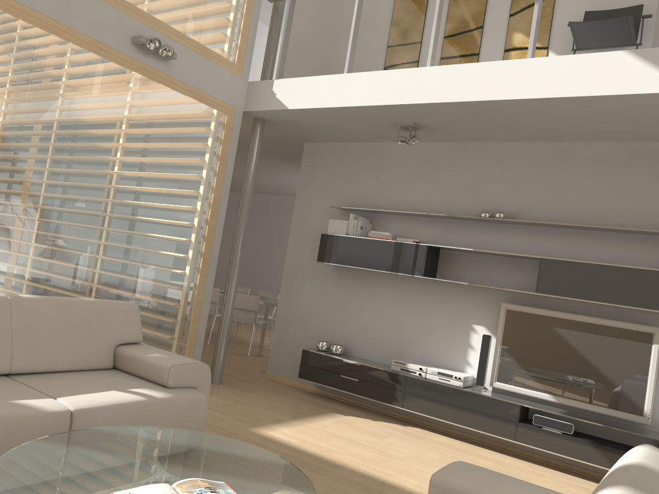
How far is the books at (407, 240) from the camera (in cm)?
547.4
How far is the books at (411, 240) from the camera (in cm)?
546.4
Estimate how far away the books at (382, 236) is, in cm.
563.2
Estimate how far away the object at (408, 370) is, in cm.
529.4
